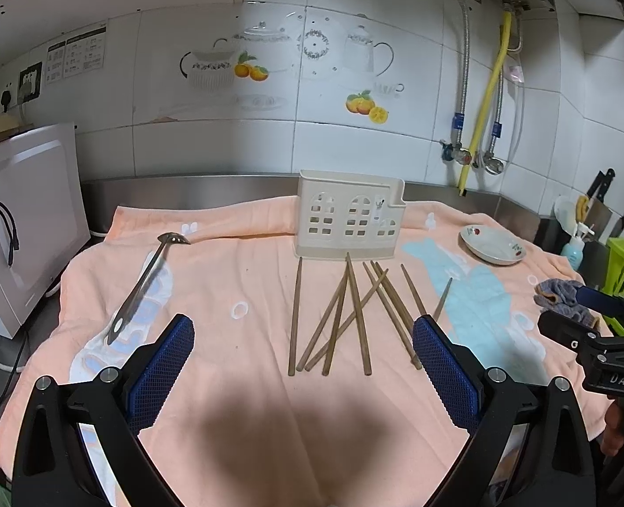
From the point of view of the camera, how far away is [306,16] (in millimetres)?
370

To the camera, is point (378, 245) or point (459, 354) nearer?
point (459, 354)

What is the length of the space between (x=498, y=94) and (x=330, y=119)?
0.474 m

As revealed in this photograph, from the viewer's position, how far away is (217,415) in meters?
0.206

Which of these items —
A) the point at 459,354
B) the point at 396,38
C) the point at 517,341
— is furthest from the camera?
the point at 396,38

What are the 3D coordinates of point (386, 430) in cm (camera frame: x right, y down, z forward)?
(7.1, 16.7, 21.0)

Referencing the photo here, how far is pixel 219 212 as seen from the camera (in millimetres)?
497

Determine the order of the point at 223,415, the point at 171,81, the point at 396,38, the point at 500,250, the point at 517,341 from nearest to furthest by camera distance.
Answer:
the point at 223,415
the point at 517,341
the point at 171,81
the point at 396,38
the point at 500,250

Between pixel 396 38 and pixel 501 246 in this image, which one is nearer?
pixel 396 38

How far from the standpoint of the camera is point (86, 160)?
1.304 ft

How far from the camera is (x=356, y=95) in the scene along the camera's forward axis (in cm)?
47.7

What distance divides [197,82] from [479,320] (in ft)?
2.072

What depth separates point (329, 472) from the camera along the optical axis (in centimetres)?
17.2

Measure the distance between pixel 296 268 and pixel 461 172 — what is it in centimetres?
51.9

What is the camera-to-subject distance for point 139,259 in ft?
1.192

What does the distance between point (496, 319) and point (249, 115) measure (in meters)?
0.564

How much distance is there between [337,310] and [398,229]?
0.210 metres

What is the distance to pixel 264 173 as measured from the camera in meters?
0.508

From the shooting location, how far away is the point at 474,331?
0.335 meters

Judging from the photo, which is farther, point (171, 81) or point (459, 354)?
point (171, 81)

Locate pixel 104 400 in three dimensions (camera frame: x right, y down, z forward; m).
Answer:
(-0.056, 0.041, 0.050)

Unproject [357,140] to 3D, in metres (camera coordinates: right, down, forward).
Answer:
(0.097, -0.234, 0.527)

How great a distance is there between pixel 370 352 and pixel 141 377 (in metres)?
0.274
